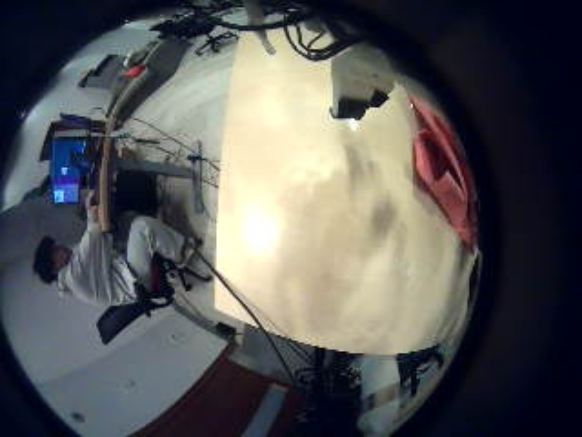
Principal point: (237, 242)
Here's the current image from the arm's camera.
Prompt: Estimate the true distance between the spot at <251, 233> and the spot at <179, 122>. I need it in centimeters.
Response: My estimate is 181.0 cm.

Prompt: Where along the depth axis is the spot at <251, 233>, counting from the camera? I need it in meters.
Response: Depth: 0.213 m.

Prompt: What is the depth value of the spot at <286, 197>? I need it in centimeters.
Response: About 17.6 cm from the camera.

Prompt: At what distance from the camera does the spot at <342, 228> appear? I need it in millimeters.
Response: That's 149 mm.

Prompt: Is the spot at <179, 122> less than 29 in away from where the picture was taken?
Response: No

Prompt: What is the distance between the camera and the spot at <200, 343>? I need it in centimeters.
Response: About 125.1 cm from the camera.

